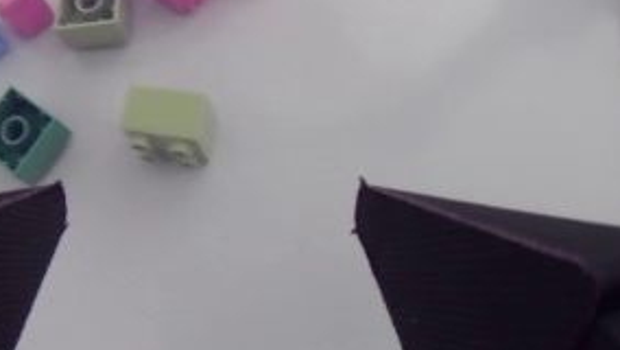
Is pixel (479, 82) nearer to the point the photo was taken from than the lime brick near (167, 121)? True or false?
False
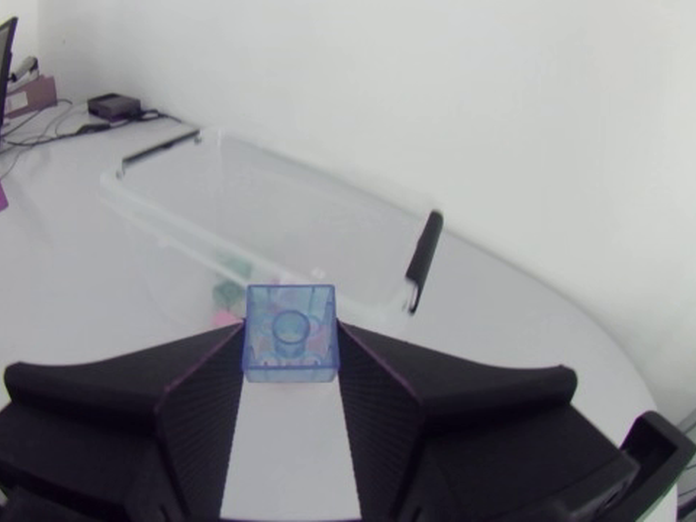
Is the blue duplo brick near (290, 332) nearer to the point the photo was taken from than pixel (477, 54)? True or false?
True
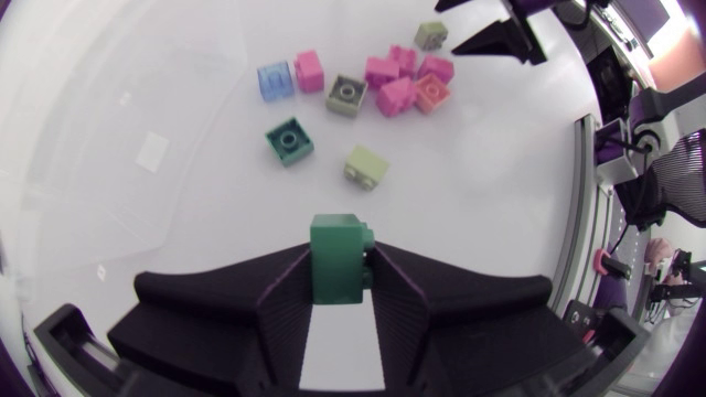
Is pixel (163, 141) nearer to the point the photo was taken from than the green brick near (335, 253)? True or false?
False
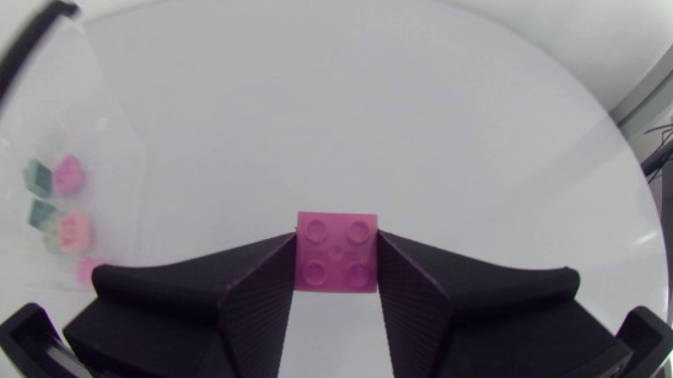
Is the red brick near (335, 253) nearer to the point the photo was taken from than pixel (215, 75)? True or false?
True
